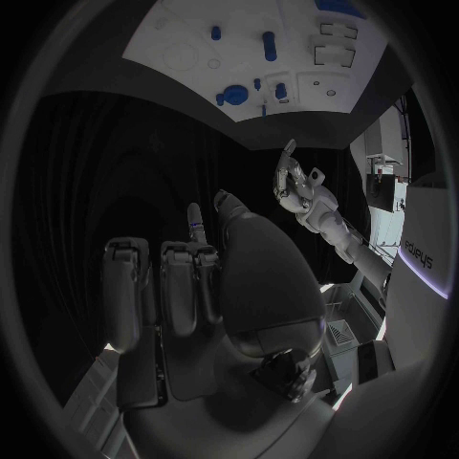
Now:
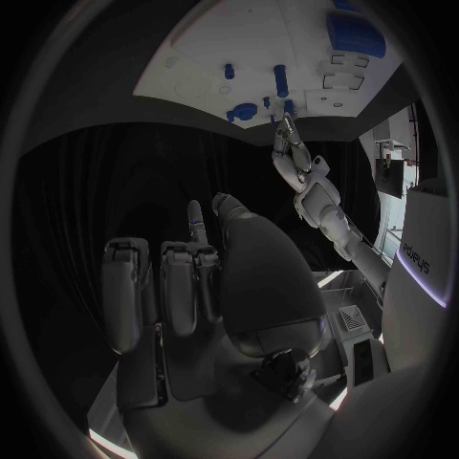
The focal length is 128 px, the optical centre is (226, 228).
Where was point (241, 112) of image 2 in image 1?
[231, 94]
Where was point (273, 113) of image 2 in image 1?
[265, 102]
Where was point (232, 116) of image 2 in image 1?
[222, 99]
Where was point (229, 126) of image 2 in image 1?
[220, 116]
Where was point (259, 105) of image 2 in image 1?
[250, 89]
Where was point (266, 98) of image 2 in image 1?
[256, 81]
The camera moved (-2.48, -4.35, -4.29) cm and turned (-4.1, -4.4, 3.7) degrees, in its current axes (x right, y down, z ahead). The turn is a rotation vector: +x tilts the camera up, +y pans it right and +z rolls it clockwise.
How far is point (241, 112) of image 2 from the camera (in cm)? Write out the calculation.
Match in image 1: (231, 94)
Lens distortion: too large to triangulate
Estimated depth: about 26.4 cm
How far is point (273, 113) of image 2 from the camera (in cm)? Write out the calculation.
Match in image 1: (265, 102)
Lens distortion: too large to triangulate
Estimated depth: about 29.4 cm
